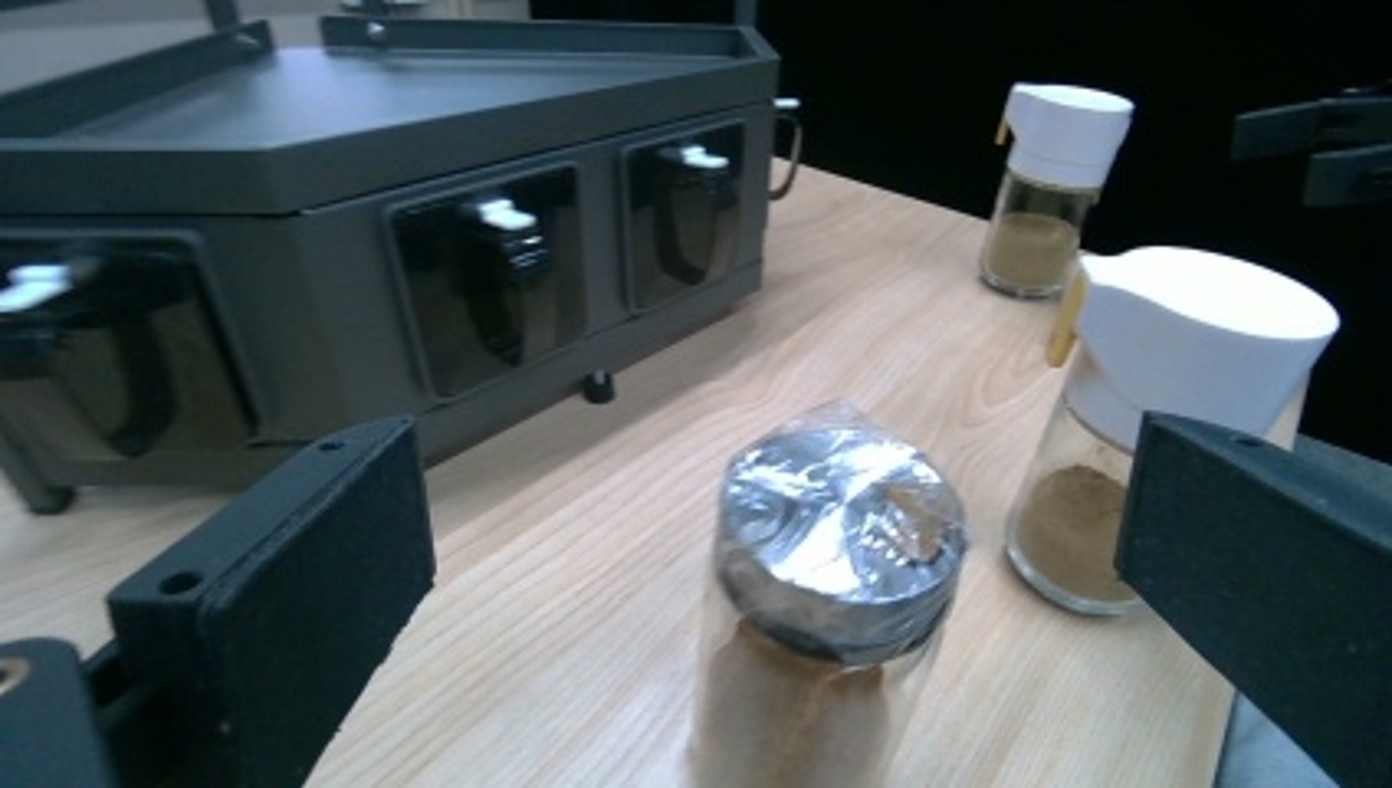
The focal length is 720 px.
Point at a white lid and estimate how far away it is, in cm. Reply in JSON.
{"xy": [1071, 123], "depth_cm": 39.0}
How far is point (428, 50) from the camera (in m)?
0.398
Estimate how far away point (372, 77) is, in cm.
35.0
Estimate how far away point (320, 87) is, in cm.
33.2
